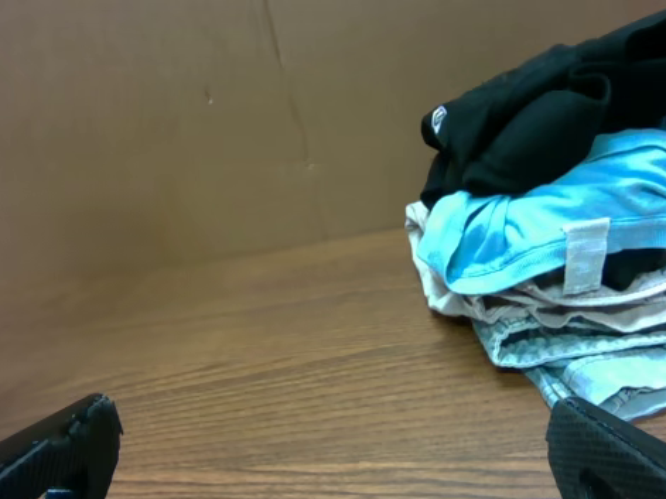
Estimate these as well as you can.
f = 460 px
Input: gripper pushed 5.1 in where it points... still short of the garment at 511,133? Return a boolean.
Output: True
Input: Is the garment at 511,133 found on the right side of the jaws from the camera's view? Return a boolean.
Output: True
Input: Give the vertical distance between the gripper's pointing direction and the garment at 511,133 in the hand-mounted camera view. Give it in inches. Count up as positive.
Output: 0.6
